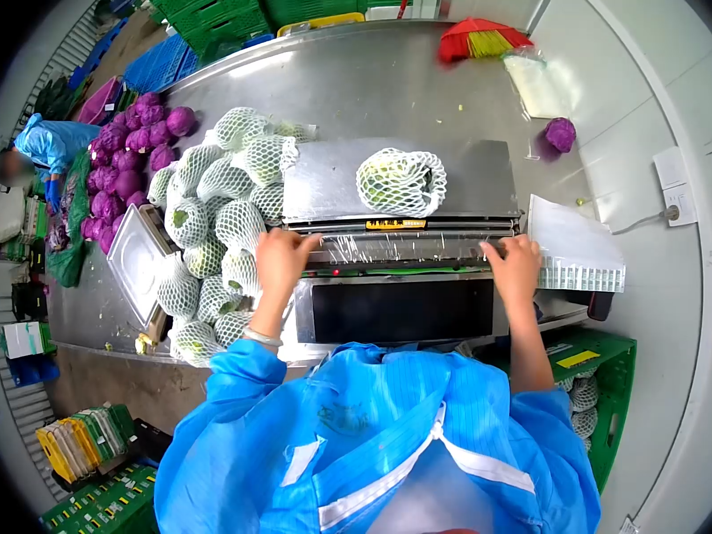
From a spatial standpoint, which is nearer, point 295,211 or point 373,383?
point 373,383

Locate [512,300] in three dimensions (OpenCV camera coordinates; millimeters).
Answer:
(249, 54, 384)

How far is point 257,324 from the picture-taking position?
40.7cm

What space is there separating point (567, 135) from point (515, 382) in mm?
701

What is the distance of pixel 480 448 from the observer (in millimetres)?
157

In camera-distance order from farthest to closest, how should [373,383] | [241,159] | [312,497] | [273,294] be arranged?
1. [241,159]
2. [273,294]
3. [373,383]
4. [312,497]

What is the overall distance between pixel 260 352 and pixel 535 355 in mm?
429

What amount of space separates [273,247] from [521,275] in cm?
41.8

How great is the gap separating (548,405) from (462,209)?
38.8 cm

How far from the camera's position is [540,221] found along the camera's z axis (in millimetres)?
615

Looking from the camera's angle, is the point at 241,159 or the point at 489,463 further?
the point at 241,159

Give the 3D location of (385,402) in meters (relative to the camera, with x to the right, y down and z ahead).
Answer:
(0.023, 0.114, 0.209)

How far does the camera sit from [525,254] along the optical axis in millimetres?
396

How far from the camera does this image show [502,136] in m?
0.68

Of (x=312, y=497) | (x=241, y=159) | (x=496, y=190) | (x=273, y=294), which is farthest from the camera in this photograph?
(x=241, y=159)

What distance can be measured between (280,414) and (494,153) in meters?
0.60

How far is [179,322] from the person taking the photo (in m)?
0.62

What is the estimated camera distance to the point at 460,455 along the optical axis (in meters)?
0.15

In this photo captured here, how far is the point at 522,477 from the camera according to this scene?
0.402 feet

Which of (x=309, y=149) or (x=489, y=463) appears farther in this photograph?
(x=309, y=149)

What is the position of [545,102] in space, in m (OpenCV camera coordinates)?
(0.620, -0.557, 0.622)

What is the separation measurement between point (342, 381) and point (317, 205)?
1.157 ft

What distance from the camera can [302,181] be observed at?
0.53m
